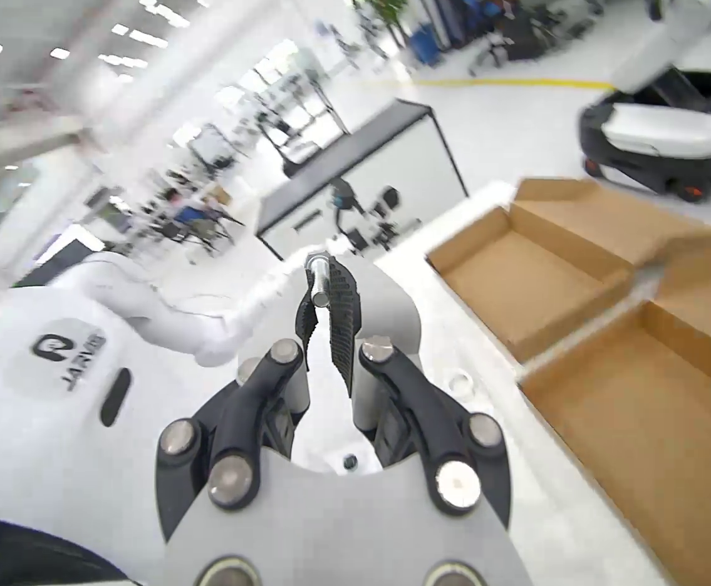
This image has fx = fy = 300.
(1) does the camera sit more than 0.2 m from the dark logo located at column 66, row 352
Write 1 for yes and 0 for no.
Solution: 1
(2) depth of the spot at pixel column 188, row 432
[metres]
Solution: 0.07 m, roughly.
(3) how far is the spot at pixel column 537, row 307 from the dark logo located at column 66, row 352 in real life
[metres]
Solution: Approximately 0.67 m.
(4) Guess how far the spot at pixel column 76, row 119 is from the lens. [metres]
Solution: Around 4.81 m.
(5) the spot at pixel column 358, row 76 or the spot at pixel column 518, row 62 nearer to camera
Solution: the spot at pixel column 518, row 62
